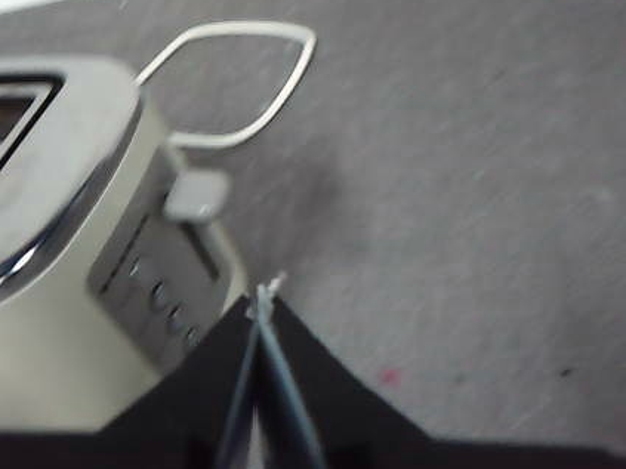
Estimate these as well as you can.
gripper has to go left to reach the button near (159, 295)?
1. No
2. Yes
-> 2
Sideways move to line up with the toaster, please.
1. 10.0 centimetres right
2. 10.0 centimetres left
-> 2
Distance from the jaw tips to the button near (159, 295) along the approach axis?
1. 16.2 centimetres
2. 8.3 centimetres
-> 1
How far ahead of the fingertips is the toaster, measured along the gripper's pointing direction?
1. 18.4 centimetres
2. 11.3 centimetres
-> 2
